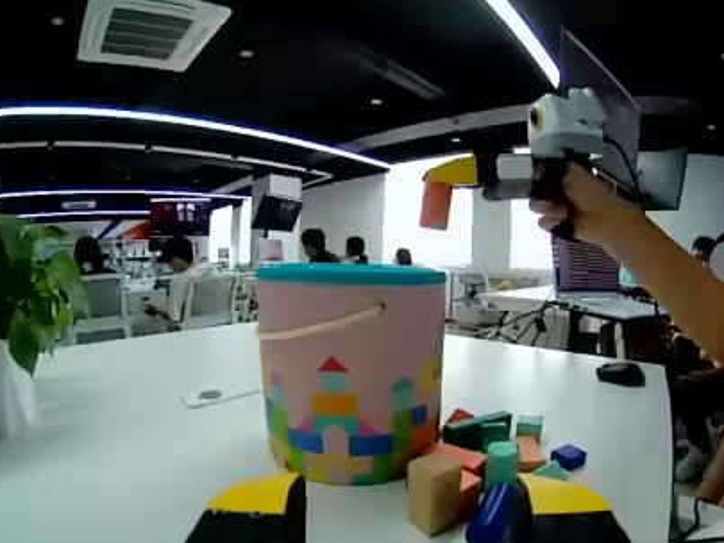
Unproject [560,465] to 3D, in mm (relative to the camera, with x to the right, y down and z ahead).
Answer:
(206, 200, 314)

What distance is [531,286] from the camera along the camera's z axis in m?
4.316

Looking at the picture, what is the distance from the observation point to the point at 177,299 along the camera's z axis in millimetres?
2371

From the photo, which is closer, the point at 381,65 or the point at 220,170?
the point at 381,65

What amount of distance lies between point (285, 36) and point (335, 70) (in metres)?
0.794

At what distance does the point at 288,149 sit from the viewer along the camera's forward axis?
18.682 feet

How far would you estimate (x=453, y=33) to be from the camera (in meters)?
2.647

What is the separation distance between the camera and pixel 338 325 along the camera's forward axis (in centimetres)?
30.4

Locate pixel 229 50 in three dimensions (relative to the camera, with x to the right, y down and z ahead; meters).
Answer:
(-1.220, -2.004, 2.810)

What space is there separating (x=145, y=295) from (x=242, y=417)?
281.9 cm

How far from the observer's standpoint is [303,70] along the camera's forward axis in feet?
10.987

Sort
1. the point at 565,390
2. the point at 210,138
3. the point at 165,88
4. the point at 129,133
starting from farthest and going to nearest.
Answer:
the point at 210,138 > the point at 129,133 > the point at 165,88 > the point at 565,390

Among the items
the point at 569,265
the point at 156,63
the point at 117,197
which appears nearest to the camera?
the point at 569,265

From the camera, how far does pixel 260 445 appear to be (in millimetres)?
387

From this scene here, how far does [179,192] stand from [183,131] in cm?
210.7

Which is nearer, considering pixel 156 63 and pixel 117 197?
pixel 156 63

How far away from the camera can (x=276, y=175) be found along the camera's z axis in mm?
6044

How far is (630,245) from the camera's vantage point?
30.9 cm

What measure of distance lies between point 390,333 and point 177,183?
7256mm

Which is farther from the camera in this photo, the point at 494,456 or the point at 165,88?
the point at 165,88

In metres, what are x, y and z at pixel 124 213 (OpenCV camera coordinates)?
(-4.367, -1.180, 5.841)

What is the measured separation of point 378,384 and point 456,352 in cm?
55.3

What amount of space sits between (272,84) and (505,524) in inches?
164.66
